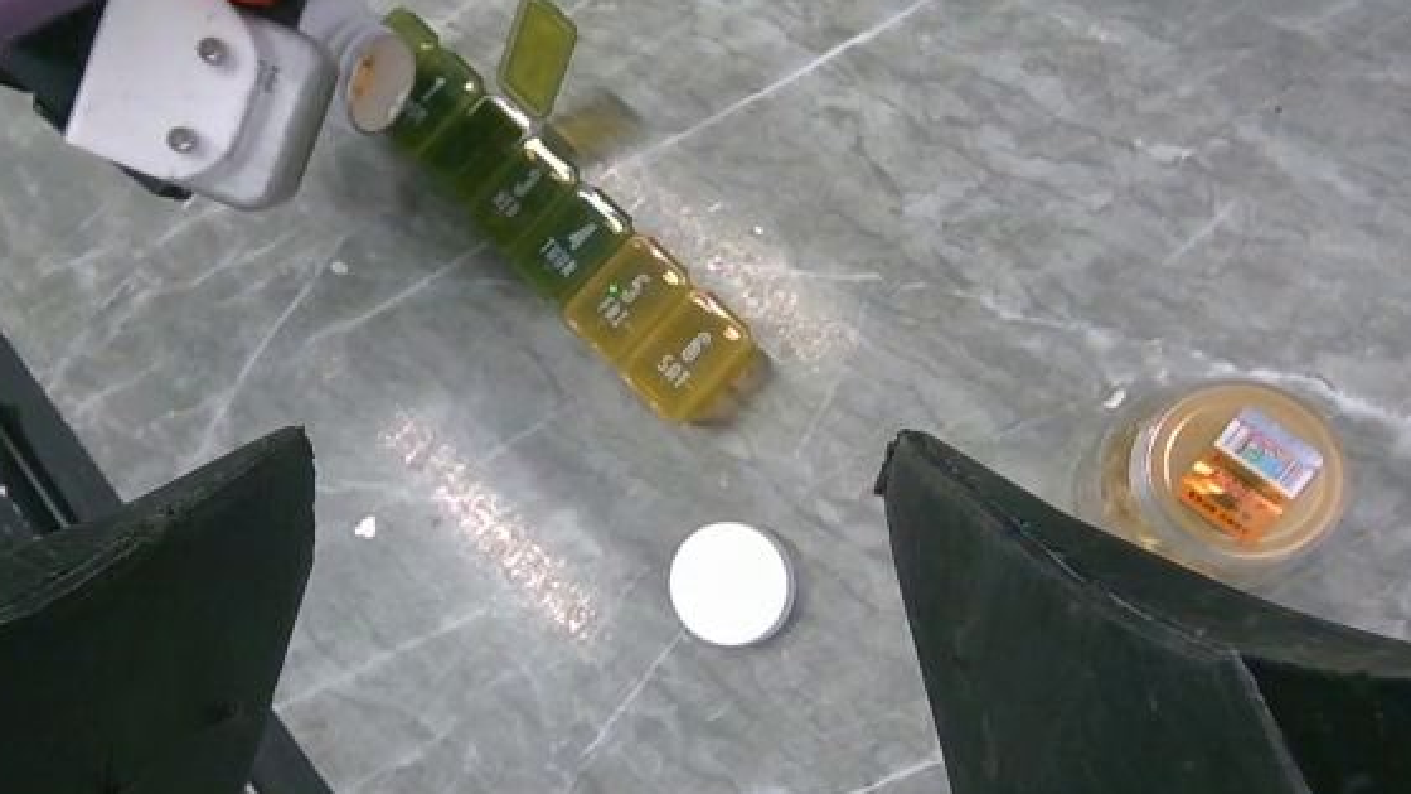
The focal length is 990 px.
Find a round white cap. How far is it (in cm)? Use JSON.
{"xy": [729, 583], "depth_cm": 31.8}
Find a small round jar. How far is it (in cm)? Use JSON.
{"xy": [1240, 472], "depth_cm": 20.9}
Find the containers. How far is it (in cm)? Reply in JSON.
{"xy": [560, 243], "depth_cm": 34.9}
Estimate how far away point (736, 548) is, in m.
0.320
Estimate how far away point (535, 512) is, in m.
0.354
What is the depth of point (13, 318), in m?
0.451
